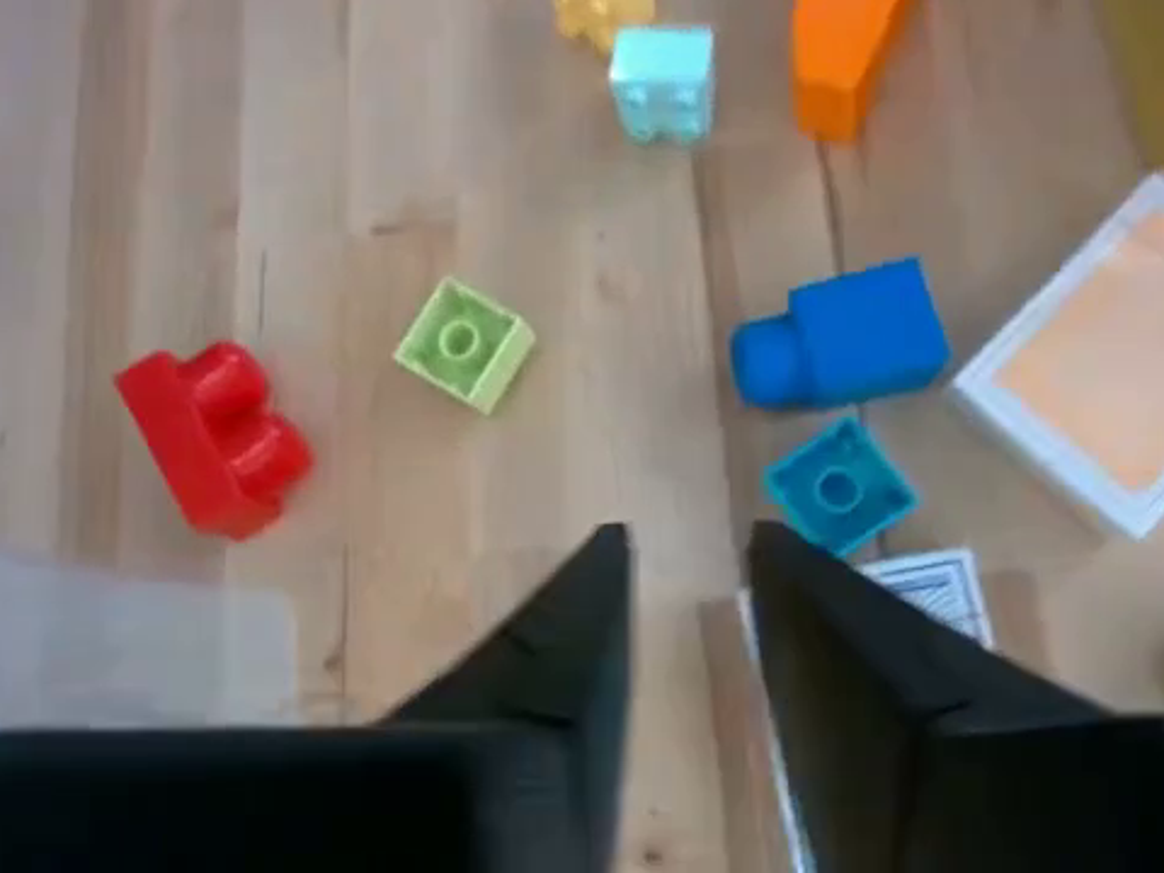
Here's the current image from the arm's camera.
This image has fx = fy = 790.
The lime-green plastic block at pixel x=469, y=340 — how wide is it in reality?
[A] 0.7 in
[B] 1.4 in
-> [B]
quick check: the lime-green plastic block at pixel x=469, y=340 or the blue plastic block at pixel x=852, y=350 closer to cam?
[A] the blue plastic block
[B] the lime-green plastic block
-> [A]
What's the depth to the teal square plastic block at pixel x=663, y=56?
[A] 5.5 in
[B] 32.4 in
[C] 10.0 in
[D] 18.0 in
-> [C]
